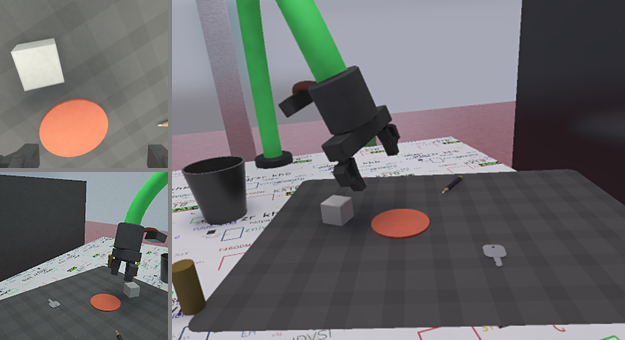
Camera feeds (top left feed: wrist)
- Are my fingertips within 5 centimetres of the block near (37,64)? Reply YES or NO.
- NO
